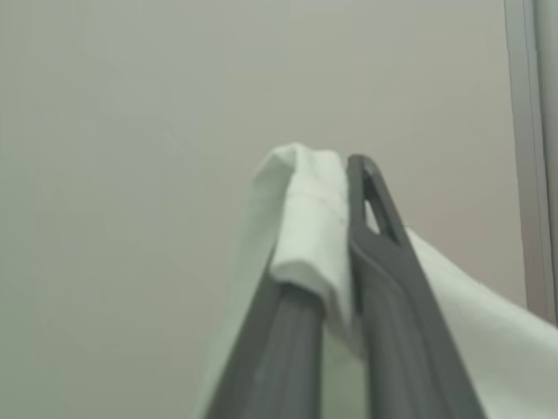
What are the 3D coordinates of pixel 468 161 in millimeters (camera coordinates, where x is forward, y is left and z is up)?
(391, -159, 39)

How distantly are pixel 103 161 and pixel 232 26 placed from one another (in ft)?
0.467

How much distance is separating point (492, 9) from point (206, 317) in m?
0.346

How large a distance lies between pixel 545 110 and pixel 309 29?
0.216 meters

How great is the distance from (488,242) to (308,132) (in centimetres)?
17.7

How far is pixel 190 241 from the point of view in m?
0.395

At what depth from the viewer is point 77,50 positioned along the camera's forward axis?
1.245 ft

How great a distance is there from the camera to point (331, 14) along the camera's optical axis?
1.238 feet

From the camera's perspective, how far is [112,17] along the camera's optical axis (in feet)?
1.236

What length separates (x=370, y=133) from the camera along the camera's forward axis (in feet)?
1.274

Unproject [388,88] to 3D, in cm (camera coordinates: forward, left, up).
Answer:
(38.4, -8.9, 9.9)

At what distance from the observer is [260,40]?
1.246 ft

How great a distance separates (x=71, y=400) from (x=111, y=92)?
233 millimetres

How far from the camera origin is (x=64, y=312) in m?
0.400

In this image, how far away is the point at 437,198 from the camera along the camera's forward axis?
0.394m

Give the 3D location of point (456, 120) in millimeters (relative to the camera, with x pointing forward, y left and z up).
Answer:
(387, -148, 73)

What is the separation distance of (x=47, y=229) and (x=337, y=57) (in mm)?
256

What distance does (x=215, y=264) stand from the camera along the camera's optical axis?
0.397 m
